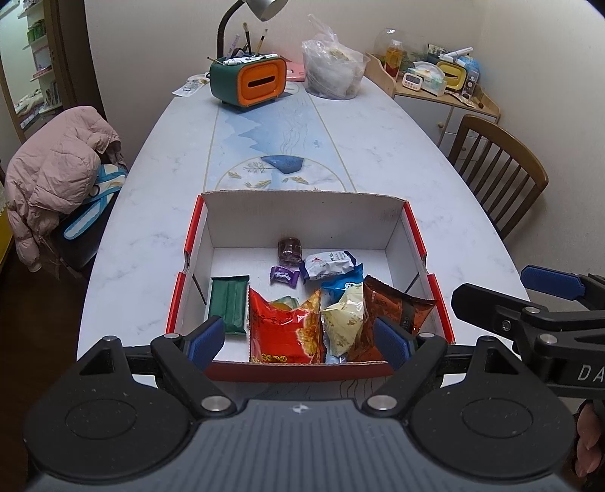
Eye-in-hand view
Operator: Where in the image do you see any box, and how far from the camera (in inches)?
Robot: (x=416, y=234), 13.1 inches
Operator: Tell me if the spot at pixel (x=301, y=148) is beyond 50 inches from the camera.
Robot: No
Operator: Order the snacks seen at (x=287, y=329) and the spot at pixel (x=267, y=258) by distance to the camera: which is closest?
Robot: snacks seen at (x=287, y=329)
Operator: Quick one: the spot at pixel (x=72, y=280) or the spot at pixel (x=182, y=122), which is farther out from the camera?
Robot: spot at pixel (x=72, y=280)
